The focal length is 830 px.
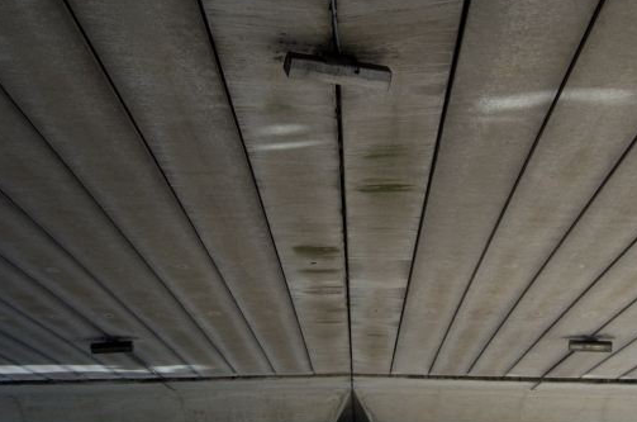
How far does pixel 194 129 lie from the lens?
5.44 meters

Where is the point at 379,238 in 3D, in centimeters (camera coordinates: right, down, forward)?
(57, 26, 770)

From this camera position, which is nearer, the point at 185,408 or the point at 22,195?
the point at 22,195

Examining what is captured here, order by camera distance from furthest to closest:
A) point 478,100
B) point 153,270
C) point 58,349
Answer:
point 58,349 > point 153,270 > point 478,100

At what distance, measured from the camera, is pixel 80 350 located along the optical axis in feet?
44.6

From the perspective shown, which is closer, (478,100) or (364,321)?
(478,100)

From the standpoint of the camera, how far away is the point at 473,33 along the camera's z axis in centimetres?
423

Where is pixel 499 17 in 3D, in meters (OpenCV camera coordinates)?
(0.89, -0.95, 4.08)

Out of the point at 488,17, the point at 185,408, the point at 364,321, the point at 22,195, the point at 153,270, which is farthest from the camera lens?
the point at 185,408

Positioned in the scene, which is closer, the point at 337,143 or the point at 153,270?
the point at 337,143

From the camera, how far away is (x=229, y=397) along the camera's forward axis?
57.6ft

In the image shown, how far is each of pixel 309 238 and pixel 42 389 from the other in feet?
39.9

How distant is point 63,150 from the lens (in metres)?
5.77

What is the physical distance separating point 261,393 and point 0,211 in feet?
36.4

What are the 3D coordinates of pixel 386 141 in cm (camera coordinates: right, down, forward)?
(46, -46, 553)

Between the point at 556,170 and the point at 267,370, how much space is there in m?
10.7

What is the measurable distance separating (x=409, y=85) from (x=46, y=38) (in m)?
1.98

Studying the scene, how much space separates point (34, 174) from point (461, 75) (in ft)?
10.9

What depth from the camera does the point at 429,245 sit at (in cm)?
790

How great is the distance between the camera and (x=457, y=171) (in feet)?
20.0

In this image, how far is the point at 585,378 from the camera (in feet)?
53.4

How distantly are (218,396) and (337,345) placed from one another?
5307 mm

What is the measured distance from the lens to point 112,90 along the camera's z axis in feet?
16.1
